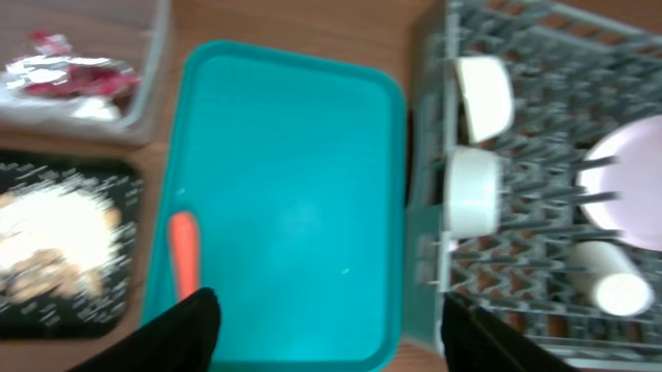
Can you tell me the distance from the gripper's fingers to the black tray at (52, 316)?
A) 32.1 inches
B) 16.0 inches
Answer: B
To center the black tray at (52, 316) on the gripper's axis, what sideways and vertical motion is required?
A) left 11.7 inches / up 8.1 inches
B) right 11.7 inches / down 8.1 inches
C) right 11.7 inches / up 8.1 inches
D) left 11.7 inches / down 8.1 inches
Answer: D
